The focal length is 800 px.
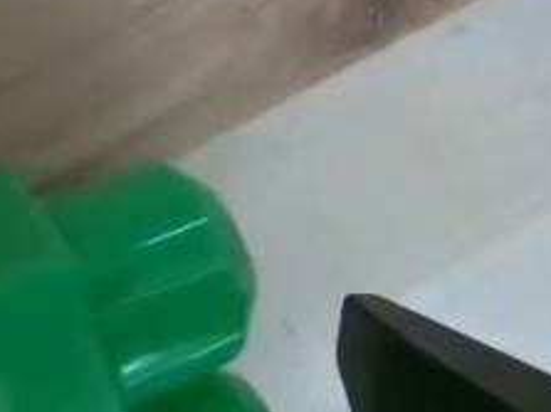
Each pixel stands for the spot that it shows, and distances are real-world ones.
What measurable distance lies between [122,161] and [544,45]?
0.071 metres

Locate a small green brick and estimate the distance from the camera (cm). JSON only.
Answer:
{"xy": [85, 388], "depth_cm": 7.2}

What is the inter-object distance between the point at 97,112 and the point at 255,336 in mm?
47

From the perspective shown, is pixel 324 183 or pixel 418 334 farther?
pixel 324 183

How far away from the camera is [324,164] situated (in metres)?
0.122

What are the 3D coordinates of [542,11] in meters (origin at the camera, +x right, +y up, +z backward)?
(0.039, 0.030, -0.133)

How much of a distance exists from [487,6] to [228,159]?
4.6 centimetres

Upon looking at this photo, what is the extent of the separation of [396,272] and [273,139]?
0.036 metres

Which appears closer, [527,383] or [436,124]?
[527,383]

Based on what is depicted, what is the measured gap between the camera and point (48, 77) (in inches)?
3.75

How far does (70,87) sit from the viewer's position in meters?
0.097

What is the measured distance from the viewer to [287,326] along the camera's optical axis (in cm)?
13.1

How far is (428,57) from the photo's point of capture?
12.5 cm

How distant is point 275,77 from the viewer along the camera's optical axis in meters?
0.112

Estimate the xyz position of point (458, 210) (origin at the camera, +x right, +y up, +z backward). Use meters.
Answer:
(0.029, -0.001, -0.140)

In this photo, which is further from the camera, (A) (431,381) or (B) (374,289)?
(B) (374,289)

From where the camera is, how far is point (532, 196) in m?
0.148

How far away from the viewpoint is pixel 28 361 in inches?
2.73
